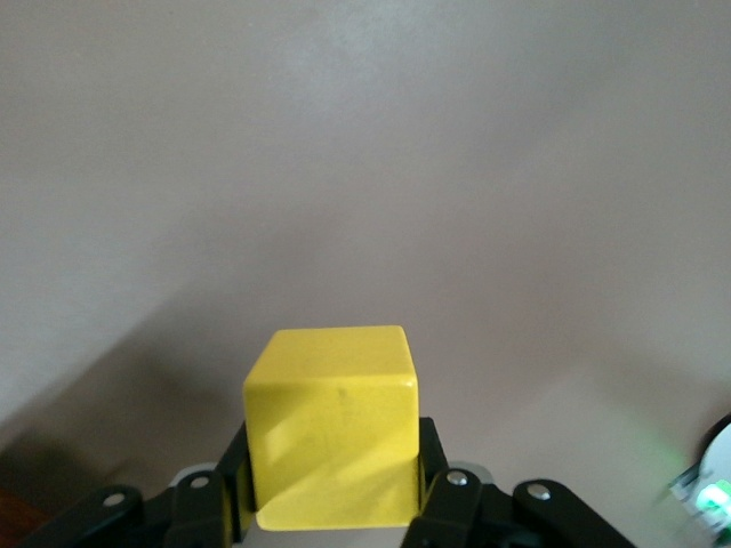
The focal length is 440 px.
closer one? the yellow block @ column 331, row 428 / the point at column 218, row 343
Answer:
The yellow block @ column 331, row 428.
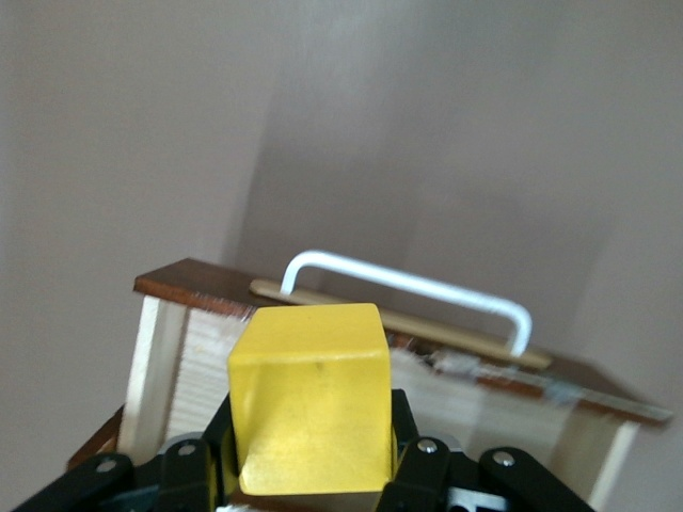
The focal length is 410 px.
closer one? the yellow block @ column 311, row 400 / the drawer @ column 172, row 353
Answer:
The yellow block.
